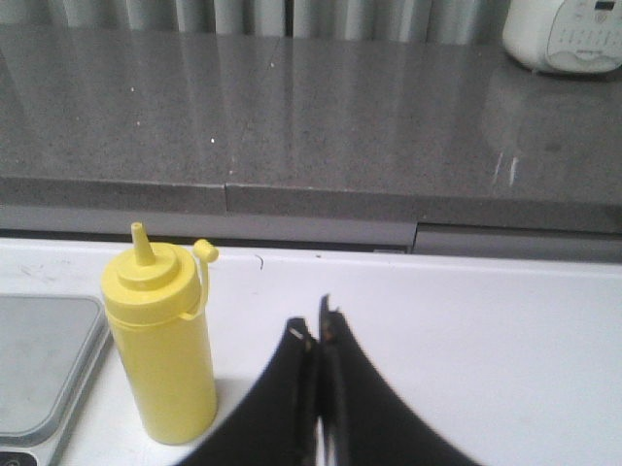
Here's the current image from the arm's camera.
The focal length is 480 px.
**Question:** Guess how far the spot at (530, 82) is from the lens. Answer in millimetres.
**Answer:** Roughly 825 millimetres from the viewpoint.

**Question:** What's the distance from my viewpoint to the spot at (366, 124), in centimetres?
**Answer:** Close to 66.8 centimetres.

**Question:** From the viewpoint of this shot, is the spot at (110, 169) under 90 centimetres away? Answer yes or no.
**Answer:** yes

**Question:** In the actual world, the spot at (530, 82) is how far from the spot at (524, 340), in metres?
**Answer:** It comes to 0.520 metres.

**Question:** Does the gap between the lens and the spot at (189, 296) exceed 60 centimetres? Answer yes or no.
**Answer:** no

